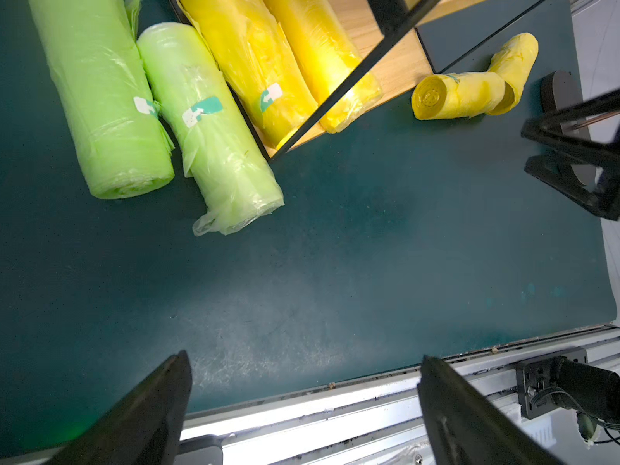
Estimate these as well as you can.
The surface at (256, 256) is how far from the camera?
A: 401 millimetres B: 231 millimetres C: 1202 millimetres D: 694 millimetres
B
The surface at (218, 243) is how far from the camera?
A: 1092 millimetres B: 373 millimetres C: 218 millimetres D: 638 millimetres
C
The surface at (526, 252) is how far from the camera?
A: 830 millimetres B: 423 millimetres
B
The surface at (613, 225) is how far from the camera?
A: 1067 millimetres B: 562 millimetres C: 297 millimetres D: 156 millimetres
B
